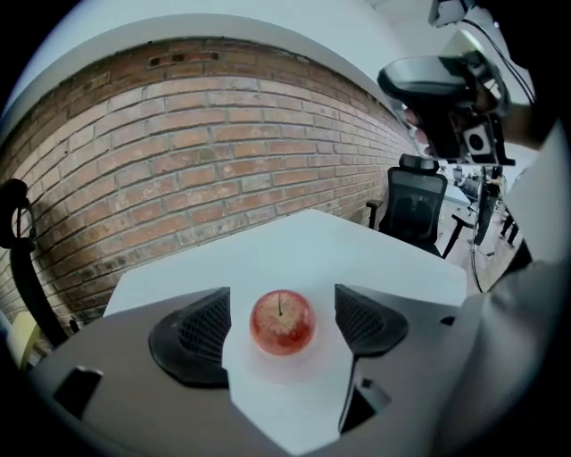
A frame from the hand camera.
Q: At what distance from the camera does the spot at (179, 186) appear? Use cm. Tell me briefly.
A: I'd say 31.6 cm.
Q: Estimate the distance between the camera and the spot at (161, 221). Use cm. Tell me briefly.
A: 30.9 cm or so.
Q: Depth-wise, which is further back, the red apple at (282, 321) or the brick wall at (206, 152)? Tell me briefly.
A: The brick wall is more distant.
